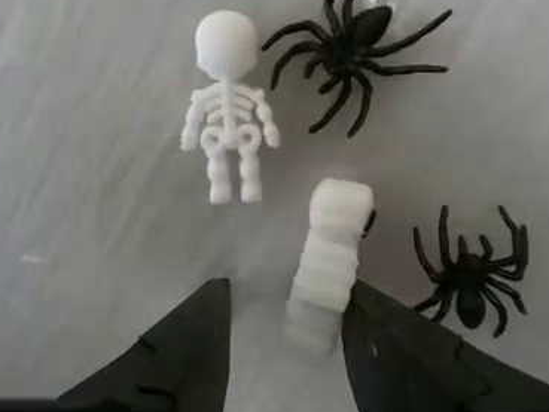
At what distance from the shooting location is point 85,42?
91 millimetres

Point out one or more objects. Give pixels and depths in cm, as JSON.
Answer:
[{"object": "skeleton", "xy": [229, 104], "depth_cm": 8.8}, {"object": "white mummy", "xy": [332, 259], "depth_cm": 9.5}]

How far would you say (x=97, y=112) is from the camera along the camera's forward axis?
9.5 centimetres

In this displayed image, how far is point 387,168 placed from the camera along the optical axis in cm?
10.2

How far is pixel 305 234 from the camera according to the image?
0.10 meters

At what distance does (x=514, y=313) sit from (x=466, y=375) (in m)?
0.06

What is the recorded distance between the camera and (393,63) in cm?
9.6

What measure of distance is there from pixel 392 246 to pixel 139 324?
5.9 centimetres

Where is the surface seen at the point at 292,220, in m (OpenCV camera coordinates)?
(0.004, 0.003, 0.103)

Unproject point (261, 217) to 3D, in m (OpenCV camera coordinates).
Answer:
(-0.003, 0.003, 0.102)

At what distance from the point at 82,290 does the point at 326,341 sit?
0.06m

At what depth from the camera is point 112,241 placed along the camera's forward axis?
10.2cm

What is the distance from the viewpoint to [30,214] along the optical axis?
0.326 ft

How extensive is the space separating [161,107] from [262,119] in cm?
2.1

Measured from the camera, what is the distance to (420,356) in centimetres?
7.1
